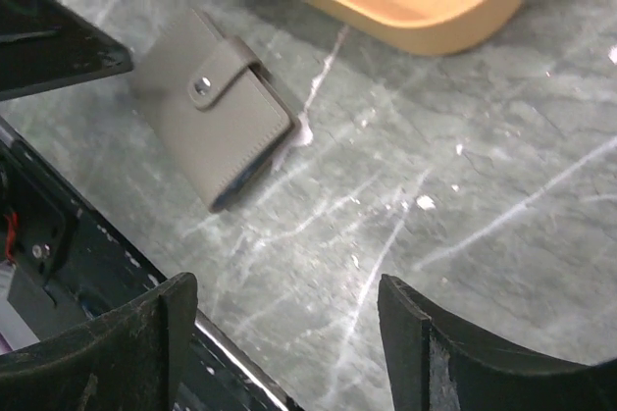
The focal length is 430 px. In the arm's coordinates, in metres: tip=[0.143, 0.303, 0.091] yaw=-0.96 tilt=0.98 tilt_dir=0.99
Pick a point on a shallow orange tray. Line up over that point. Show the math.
Shallow orange tray: at (426, 26)
Going straight down, the gripper lands at: (369, 271)
Gap right in the image: about 0.040 m
Gap up in the image: about 0.098 m
Image right, in the arm's axes = (cos(yaw), sin(yaw)) = (cos(-0.96), sin(-0.96)) = (0.574, -0.819)
Image up, in the arm's axes = (-sin(yaw), cos(yaw)) = (0.819, 0.574)
Move = gap right * image right + gap up * image up = 0.040 * (0.574, -0.819) + 0.098 * (0.819, 0.574) = (0.103, 0.023) m
New position = tip + move = (0.143, 0.303) + (0.103, 0.023) = (0.246, 0.326) m
Length of the move = sqrt(0.103^2 + 0.023^2) = 0.106 m
Already lined up (within 0.02 m)? 0.106 >= 0.02, so no
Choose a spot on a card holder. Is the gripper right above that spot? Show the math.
Card holder: at (218, 117)
Going straight down, the gripper lands at: (369, 271)
Gap right in the image: about -0.083 m
Gap up in the image: about 0.086 m
Image right, in the arm's axes = (cos(yaw), sin(yaw)) = (cos(-0.96), sin(-0.96)) = (0.574, -0.819)
Image up, in the arm's axes = (-sin(yaw), cos(yaw)) = (0.819, 0.574)
Move = gap right * image right + gap up * image up = -0.083 * (0.574, -0.819) + 0.086 * (0.819, 0.574) = (0.023, 0.117) m
New position = tip + move = (0.143, 0.303) + (0.023, 0.117) = (0.166, 0.420) m
Length of the move = sqrt(0.023^2 + 0.117^2) = 0.119 m
Lined up (within 0.02 m)? 0.119 >= 0.02, so no
